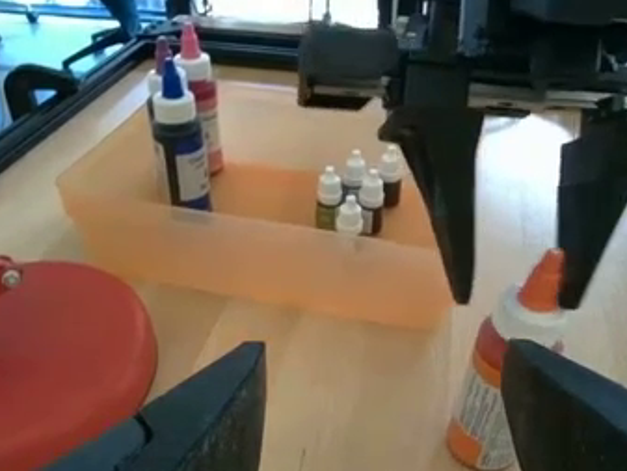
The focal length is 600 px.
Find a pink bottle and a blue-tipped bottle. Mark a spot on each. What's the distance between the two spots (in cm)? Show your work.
Pink bottle: pixel (192, 60), depth: about 45.1 cm
Blue-tipped bottle: pixel (181, 151), depth: about 41.3 cm
Difference in the image plane: about 7.5 cm
Depth difference = 45.1 - 41.3 = 3.8 cm
Straight-line distance = sqrt(difference in the image plane^2 + depth difference^2) = sqrt(7.5^2 + 3.8^2) = 8.4 cm
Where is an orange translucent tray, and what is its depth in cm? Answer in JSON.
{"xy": [246, 252], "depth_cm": 35.2}
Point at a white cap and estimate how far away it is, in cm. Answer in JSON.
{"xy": [354, 216], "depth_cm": 39.5}
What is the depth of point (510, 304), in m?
0.251
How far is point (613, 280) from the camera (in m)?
0.415
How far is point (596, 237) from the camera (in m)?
0.239
